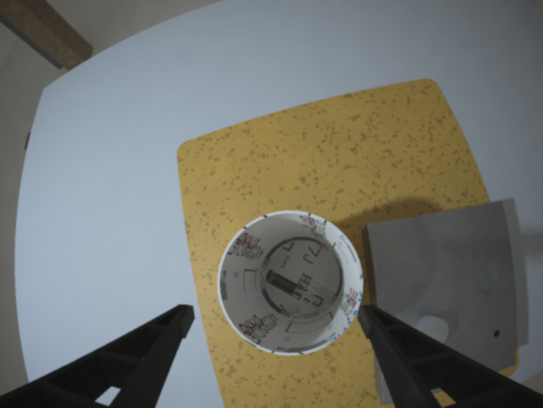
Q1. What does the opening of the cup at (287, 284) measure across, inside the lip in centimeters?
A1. 9.2

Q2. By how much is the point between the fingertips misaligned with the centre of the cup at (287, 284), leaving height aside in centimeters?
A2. 0.9

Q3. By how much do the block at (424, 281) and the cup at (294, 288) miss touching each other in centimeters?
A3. 2.3

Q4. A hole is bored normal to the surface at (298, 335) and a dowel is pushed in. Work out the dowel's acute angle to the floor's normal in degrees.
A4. 88

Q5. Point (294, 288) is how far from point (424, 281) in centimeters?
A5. 13.1

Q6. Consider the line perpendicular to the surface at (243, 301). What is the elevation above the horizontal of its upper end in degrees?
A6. 2

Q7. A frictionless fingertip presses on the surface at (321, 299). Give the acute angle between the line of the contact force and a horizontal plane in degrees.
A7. 89

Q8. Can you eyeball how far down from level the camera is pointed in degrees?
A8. 73

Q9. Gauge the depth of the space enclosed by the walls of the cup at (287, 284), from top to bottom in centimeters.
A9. 11.6

